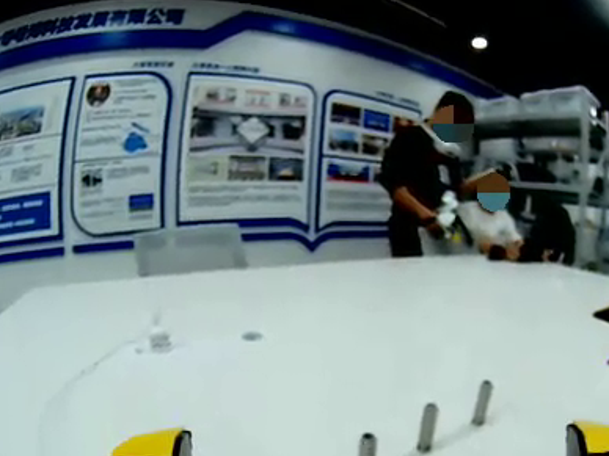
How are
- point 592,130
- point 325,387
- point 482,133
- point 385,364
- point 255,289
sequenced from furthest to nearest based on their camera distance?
1. point 482,133
2. point 592,130
3. point 255,289
4. point 385,364
5. point 325,387

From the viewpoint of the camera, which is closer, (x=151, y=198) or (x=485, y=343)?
(x=485, y=343)

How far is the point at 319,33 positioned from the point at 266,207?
4.787 ft

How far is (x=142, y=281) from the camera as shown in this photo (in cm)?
98.3

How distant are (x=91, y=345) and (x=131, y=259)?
5.604 ft

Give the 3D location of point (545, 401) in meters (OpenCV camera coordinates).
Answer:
(0.313, 0.228, 0.311)

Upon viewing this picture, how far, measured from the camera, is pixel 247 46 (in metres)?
2.173

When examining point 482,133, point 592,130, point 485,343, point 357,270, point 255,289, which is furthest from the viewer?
point 482,133

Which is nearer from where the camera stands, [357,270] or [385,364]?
[385,364]

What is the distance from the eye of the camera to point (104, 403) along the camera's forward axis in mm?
341

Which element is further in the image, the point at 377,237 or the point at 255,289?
the point at 377,237

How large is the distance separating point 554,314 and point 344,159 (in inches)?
81.41

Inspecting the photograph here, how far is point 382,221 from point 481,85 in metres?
2.020

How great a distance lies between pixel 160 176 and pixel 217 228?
3.538 ft

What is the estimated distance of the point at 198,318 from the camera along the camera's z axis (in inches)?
26.42

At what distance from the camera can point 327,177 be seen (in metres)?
2.514

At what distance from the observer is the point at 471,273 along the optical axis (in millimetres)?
1118

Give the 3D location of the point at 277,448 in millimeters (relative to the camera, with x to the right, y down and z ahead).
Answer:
(-39, 223, 289)

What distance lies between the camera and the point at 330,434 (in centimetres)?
31.1

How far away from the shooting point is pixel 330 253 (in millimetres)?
2588

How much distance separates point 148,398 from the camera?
366mm

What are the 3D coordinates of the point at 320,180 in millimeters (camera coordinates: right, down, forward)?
(117, -354, 2495)

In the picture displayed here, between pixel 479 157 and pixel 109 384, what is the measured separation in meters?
3.112
